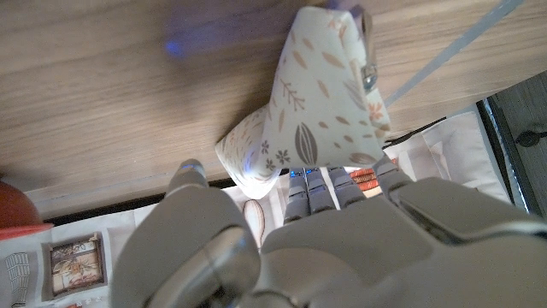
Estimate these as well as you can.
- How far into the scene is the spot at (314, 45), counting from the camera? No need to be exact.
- 81 mm
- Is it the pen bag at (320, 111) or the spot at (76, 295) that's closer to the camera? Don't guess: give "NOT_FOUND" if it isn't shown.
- the pen bag at (320, 111)
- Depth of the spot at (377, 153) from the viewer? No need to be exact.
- 89 mm
